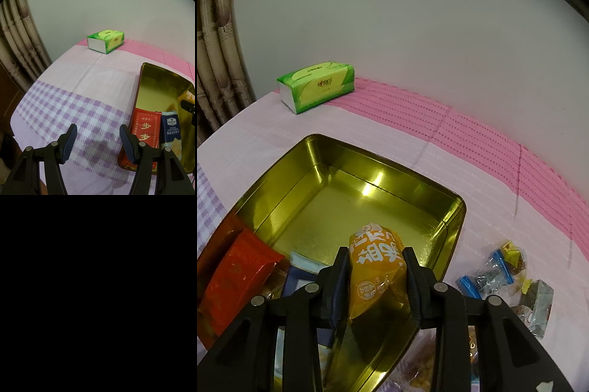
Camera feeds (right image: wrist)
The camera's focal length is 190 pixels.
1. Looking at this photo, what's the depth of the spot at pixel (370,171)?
18.8 cm
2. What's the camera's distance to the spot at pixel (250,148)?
22.8 cm
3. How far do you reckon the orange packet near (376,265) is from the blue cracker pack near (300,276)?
8.2 cm
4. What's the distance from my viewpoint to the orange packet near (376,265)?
9.1 cm
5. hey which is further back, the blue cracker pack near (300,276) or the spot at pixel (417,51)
the spot at pixel (417,51)
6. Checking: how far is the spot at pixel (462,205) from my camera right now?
14.9 cm
